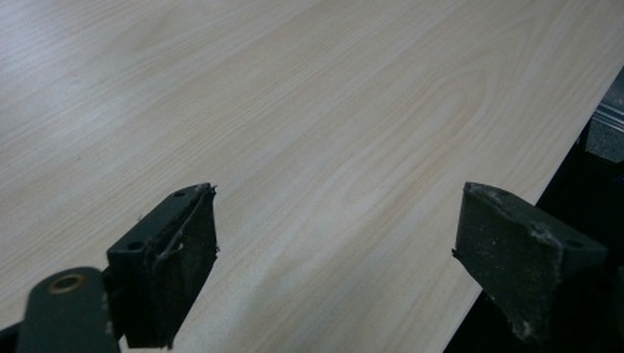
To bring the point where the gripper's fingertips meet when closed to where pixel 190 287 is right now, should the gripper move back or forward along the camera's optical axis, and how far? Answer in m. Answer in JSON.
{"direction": "back", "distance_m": 0.034}

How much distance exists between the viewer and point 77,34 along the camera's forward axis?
0.23 meters

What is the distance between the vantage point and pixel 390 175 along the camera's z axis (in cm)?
15.6

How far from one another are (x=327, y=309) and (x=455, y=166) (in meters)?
0.09

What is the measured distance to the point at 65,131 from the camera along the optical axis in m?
0.18

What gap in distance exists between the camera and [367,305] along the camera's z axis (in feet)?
0.41

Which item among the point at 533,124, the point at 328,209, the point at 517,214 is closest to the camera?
the point at 517,214

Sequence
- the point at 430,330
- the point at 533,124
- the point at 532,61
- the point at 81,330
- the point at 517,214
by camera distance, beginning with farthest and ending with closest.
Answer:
1. the point at 532,61
2. the point at 533,124
3. the point at 430,330
4. the point at 517,214
5. the point at 81,330

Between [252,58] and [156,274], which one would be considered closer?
[156,274]

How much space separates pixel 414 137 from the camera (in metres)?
0.17

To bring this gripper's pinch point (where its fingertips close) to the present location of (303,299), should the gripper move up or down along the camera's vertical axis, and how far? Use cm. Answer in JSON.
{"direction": "down", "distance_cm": 4.1}

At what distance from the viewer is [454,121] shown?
0.17m

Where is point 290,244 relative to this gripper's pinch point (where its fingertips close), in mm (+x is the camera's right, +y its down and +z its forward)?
(-19, 22, 24)

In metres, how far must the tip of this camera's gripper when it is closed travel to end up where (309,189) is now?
0.04

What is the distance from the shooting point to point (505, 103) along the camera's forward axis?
0.18 meters

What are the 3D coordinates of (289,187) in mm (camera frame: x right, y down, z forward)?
(-11, 5, 154)

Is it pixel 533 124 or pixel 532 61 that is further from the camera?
pixel 532 61

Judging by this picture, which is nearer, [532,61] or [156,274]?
[156,274]

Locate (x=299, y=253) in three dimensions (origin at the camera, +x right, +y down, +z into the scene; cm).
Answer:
(-0.5, 3.3, 13.6)

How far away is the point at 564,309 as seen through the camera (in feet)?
0.20

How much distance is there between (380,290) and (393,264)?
12mm

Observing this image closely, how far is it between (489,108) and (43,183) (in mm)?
239

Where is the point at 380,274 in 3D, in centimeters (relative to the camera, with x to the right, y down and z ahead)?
(2.8, 4.0, 13.0)

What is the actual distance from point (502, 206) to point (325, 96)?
128 mm

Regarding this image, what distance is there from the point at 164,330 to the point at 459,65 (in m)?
0.21

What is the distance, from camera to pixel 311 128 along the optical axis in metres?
0.17

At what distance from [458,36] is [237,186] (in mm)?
180
